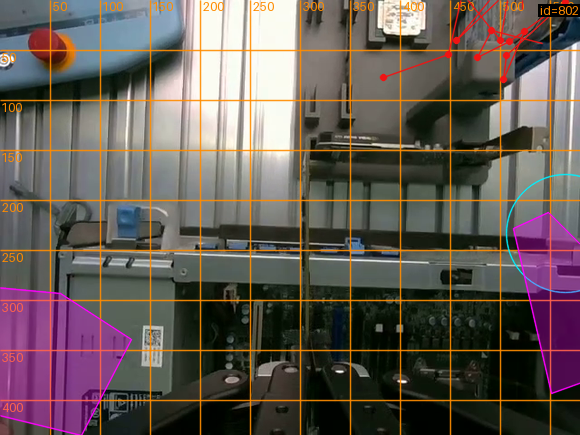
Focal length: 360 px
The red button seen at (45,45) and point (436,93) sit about 35.2 cm from each other.
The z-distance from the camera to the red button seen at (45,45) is 32.2 cm.
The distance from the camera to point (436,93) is 30.0 cm.
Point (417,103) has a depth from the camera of 37.5 cm.
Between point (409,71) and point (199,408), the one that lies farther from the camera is point (409,71).
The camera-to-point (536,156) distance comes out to 38.6 cm.
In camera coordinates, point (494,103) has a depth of 35.2 cm.
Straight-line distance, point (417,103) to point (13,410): 54.2 cm.
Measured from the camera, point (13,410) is 38.0 cm away.
